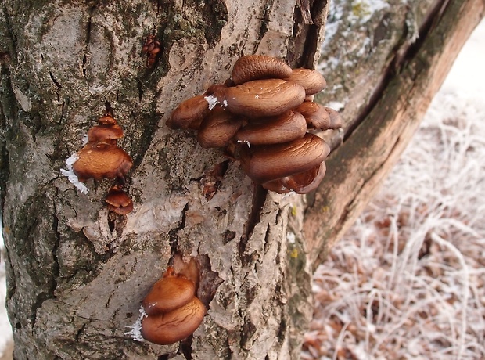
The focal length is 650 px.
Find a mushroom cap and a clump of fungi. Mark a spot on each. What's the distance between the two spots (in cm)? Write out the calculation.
Mushroom cap: pixel (283, 158), depth ≈ 51.3 cm
Clump of fungi: pixel (265, 122), depth ≈ 51.4 cm
Offset in the image plane ≈ 3.2 cm
Depth offset = 51.4 - 51.3 = 0.1 cm
Distance = √(offset in the image plane² + depth offset²) = √(3.2² + 0.1²) = 3.2 cm
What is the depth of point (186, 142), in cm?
53.5
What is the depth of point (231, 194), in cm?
56.2
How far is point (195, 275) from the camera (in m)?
0.587
